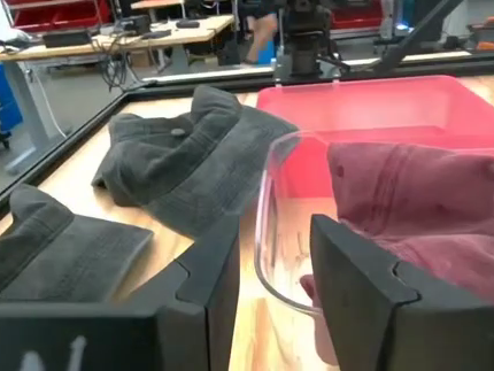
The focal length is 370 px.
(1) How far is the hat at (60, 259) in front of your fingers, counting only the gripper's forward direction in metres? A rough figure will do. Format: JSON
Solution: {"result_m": 0.16}
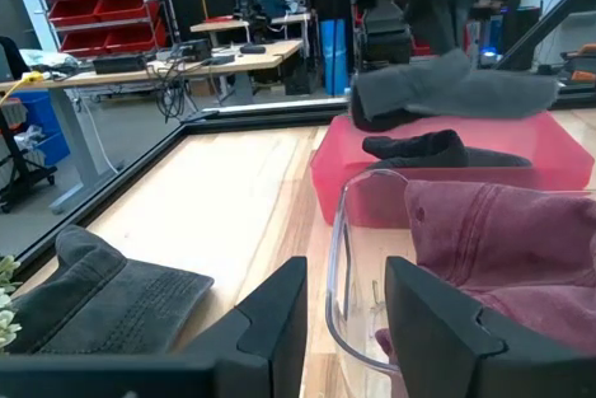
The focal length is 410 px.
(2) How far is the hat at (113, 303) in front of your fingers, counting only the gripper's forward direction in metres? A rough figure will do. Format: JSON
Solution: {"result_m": 0.16}
